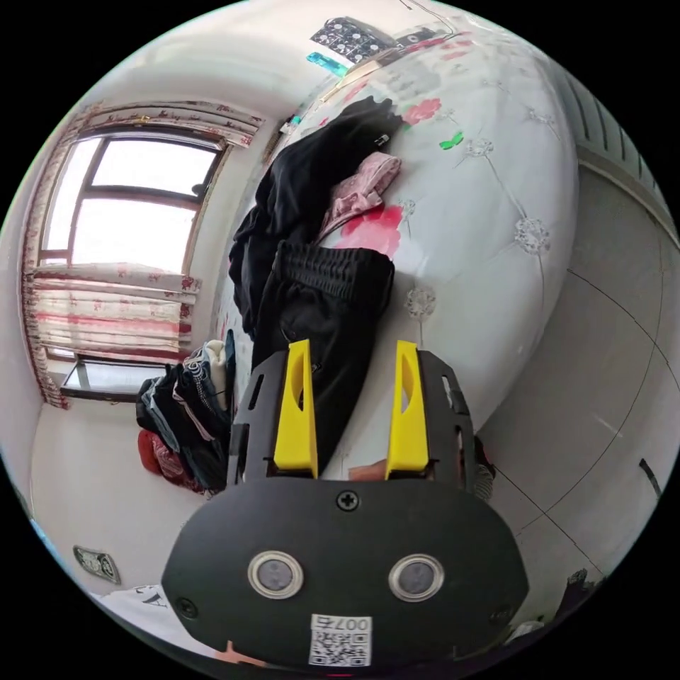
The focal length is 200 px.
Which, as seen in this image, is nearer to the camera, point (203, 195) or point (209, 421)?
point (209, 421)

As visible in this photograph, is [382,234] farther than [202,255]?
No

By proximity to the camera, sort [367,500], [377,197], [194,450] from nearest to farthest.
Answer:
[367,500] < [377,197] < [194,450]

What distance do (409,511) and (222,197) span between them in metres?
2.22

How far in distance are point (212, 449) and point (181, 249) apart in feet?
6.17

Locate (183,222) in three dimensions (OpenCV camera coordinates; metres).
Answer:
(-1.617, -1.250, 1.392)

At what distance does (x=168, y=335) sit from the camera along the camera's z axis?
5.174 feet

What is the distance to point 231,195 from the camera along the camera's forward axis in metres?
1.36

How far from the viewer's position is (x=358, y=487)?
4.7 cm

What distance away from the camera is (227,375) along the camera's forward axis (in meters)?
0.87

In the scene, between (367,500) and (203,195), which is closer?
(367,500)

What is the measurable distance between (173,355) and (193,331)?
0.36 m

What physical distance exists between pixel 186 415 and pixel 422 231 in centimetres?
116.2

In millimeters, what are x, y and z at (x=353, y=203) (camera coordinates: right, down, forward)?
(19, -212, 252)

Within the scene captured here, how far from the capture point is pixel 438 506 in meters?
0.04

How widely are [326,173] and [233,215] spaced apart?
1846mm

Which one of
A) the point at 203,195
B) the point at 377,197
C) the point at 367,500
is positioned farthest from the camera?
the point at 203,195

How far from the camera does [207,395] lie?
2.760 ft

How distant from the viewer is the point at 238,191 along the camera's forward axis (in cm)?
138.1

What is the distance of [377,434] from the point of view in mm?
215

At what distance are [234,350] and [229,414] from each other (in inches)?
15.66

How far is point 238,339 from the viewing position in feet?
2.72

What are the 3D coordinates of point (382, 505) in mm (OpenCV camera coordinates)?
(11, 43, 42)
